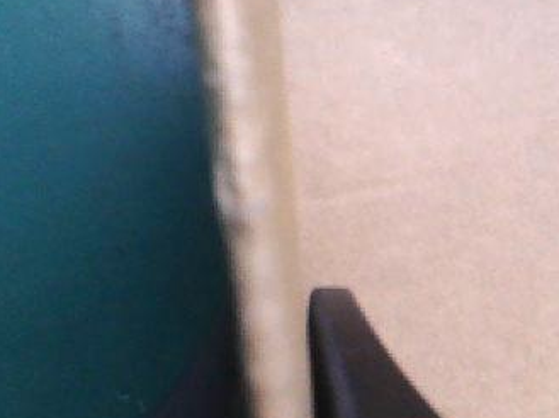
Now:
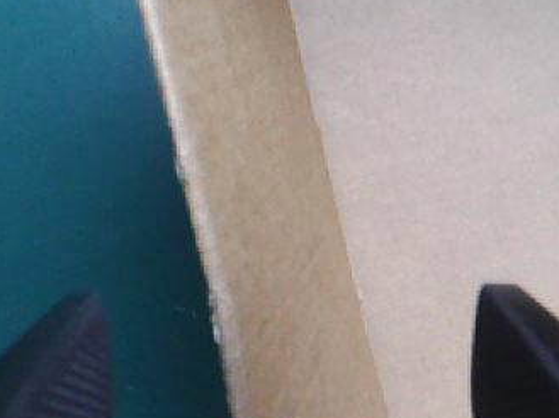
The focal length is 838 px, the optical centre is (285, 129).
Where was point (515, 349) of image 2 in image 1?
on the gripper
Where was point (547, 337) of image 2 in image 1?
on the gripper
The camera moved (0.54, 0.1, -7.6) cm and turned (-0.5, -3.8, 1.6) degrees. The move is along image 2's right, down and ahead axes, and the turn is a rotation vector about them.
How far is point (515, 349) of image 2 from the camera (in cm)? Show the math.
Same point in image 1: it moves with the camera, so can't triangulate
Estimated depth: about 10.0 cm
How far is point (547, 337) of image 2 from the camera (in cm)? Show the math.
Same point in image 1: it moves with the camera, so can't triangulate
Estimated depth: about 9.9 cm
